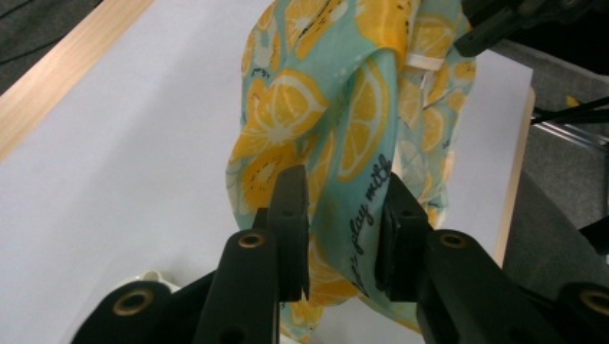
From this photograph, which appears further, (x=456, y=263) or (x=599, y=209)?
(x=599, y=209)

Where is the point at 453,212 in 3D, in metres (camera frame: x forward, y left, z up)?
(0.354, -0.171, -0.047)

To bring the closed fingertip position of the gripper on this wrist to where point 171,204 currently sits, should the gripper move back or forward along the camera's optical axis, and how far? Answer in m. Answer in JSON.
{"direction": "forward", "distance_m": 0.204}

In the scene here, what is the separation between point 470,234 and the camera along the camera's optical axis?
1.140ft

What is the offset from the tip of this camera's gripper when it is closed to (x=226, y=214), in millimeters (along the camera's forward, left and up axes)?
(208, 90, -38)

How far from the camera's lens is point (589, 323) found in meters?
0.053

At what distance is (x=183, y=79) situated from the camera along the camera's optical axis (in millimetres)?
368

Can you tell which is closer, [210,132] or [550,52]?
[210,132]

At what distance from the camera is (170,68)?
371 mm

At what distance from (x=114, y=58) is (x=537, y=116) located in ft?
4.820

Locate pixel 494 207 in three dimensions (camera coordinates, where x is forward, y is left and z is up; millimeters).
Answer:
(364, -225, -42)

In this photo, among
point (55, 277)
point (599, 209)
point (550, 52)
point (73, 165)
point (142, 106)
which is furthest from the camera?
point (550, 52)

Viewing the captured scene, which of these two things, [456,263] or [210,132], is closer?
[456,263]

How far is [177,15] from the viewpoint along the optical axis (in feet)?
1.311

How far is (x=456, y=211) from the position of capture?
1.163ft

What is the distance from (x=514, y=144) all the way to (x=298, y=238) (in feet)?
1.401

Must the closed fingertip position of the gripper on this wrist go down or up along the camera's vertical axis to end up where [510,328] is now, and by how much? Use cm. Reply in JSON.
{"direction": "down", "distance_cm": 1.8}

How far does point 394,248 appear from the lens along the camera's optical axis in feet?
0.253

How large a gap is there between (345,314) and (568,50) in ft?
5.040

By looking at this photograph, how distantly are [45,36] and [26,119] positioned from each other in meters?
1.079

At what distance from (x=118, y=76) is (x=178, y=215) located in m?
0.185

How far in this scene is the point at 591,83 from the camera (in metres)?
1.344

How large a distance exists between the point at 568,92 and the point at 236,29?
4.994 feet

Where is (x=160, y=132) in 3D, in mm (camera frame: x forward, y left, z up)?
(342, 158, 43)

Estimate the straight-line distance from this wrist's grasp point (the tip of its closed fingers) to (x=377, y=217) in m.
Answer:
0.029

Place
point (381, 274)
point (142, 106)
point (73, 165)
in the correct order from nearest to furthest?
point (381, 274), point (73, 165), point (142, 106)

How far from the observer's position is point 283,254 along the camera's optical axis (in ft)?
0.252
